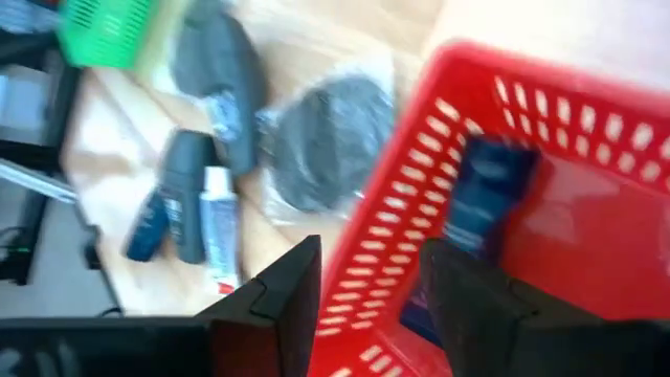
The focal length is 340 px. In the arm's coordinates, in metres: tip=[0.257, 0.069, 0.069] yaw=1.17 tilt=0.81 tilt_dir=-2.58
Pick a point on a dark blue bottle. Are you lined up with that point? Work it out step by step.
Dark blue bottle: pixel (479, 199)
Going straight down, the gripper lands at: (454, 238)
Offset right in the image ≈ 0.020 m
Offset up in the image ≈ 0.017 m
Image right, in the arm's axes = (cos(yaw), sin(yaw)) = (cos(1.17), sin(1.17)) = (0.390, 0.921)
Image up, in the arm's axes = (-sin(yaw), cos(yaw)) = (-0.921, 0.390)
Move = offset right × image right + offset up × image up = 0.020 × (0.390, 0.921) + 0.017 × (-0.921, 0.390) = (-0.008, 0.025) m
Target = tip + move = (0.257, 0.069) + (-0.008, 0.025) = (0.249, 0.094) m
Length of the move = √((-0.008)² + 0.025²) = 0.026 m
Lined up (within 0.02 m)? 0.026 ≥ 0.02, so no
